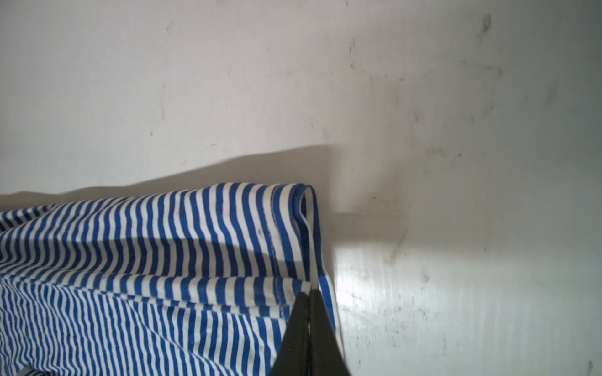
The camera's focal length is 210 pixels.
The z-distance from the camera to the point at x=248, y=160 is 13.1cm.
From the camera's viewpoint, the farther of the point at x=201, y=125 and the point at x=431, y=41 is the point at x=201, y=125.
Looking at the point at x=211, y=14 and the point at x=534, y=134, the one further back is the point at x=211, y=14.
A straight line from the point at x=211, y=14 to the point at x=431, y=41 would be 12.3cm long.
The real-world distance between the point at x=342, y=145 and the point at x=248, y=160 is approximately 5.9cm.
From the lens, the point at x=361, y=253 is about 12.1cm away.
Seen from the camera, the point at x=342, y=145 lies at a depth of 11.6cm.
